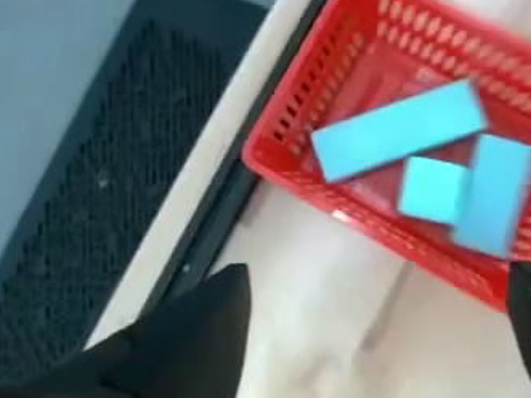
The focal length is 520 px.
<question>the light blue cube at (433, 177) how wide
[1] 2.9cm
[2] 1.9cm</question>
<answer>1</answer>
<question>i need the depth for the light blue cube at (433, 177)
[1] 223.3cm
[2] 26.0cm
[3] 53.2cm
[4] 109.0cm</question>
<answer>2</answer>
